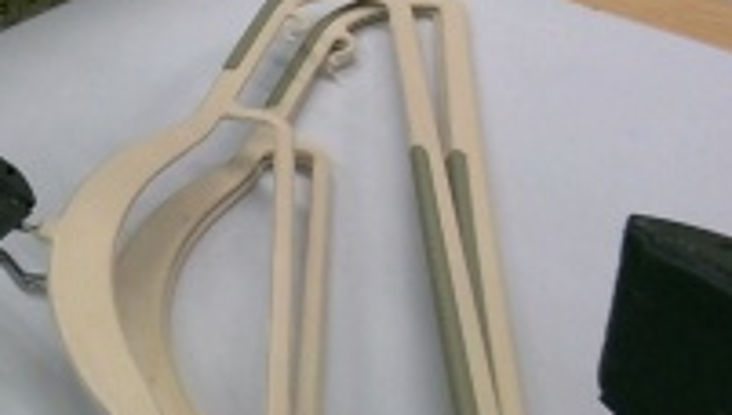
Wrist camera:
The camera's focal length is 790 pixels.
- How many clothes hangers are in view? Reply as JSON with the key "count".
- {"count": 2}
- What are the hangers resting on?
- The hangers are resting on a pale, whitish surface.
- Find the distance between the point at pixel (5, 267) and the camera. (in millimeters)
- 266 millimeters
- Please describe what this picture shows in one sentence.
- Two cream clothes hangers with grey-green strips lie on a pale surface, with dark gripper parts at the left and right edges.
